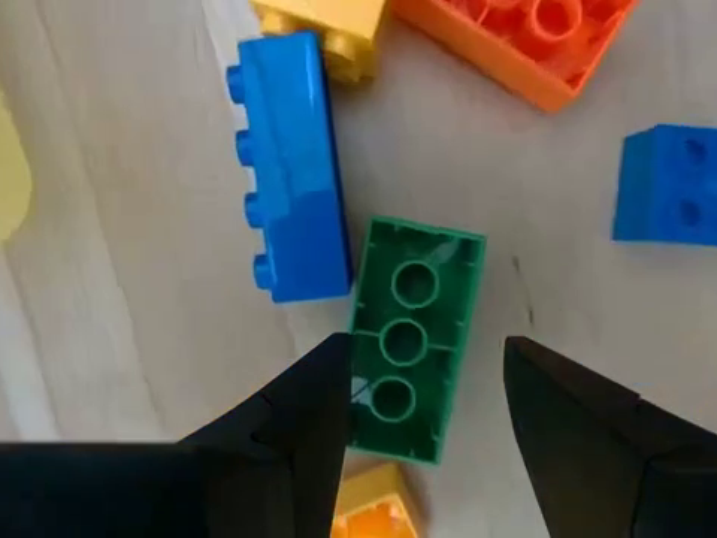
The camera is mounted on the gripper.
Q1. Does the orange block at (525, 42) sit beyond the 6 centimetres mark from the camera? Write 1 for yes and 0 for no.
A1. 1

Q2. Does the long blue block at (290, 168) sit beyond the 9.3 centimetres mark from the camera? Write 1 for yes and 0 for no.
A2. 1

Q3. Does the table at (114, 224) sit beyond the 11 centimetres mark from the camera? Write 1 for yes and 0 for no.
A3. 1

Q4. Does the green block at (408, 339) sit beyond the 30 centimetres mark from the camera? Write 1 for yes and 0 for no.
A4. 0

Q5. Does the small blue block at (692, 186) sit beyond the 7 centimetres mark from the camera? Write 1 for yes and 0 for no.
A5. 1

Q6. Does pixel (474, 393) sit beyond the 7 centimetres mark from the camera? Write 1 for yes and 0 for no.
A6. 1

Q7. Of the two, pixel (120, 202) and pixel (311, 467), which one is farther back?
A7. pixel (120, 202)

